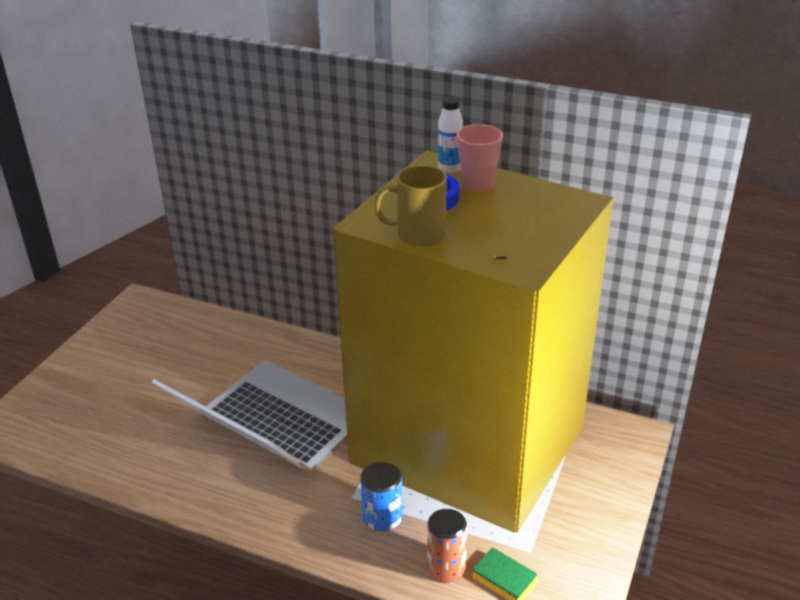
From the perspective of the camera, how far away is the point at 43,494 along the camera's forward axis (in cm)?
275.9

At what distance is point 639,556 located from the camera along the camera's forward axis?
8.088ft

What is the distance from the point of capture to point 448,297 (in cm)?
149.1

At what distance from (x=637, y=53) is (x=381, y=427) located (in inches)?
119.40

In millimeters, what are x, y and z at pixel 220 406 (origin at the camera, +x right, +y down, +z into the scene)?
(-377, 223, 1983)

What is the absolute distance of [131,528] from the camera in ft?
8.70

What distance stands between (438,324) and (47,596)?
1.55 metres

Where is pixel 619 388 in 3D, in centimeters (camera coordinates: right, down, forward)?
(50.7, 20.4, 218.4)

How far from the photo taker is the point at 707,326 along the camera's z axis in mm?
3351

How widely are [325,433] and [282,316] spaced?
2.140 feet

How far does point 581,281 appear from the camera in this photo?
158.9 centimetres

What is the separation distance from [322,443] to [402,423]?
247 mm

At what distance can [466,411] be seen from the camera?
160.8 centimetres

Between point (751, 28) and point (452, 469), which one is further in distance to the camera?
point (751, 28)

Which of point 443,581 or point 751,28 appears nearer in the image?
point 443,581

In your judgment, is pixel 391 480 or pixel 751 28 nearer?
pixel 391 480

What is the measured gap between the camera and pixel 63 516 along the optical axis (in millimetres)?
2690
